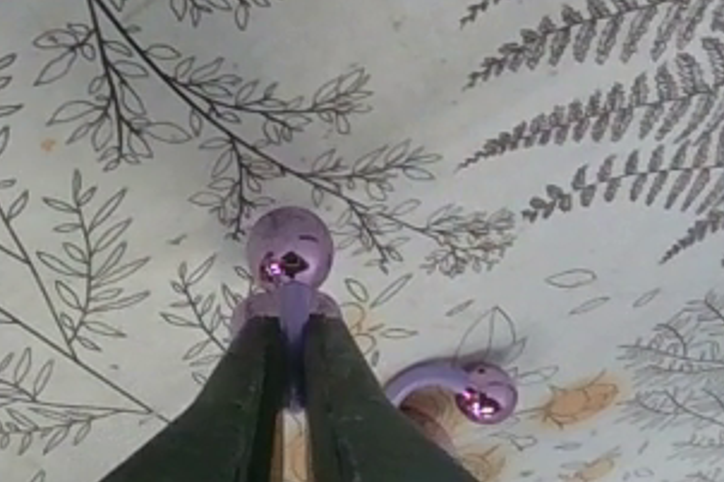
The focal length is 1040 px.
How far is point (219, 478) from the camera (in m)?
0.086
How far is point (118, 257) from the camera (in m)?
0.160
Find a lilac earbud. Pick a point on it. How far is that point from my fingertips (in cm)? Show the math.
Where the fingertips would meet: at (294, 338), depth ≈ 14.9 cm
Lilac earbud: at (478, 380), depth ≈ 21.5 cm
Ahead = object depth - fingertip depth = 21.5 - 14.9 = 6.6 cm
Right of the fingertips ≈ 3.8 cm
Down from the fingertips ≈ 1.7 cm
Straight-line distance = sqrt(ahead^2 + right^2 + down^2) = sqrt(6.6^2 + 3.8^2 + 1.7^2) = 7.8 cm
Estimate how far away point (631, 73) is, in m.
0.167
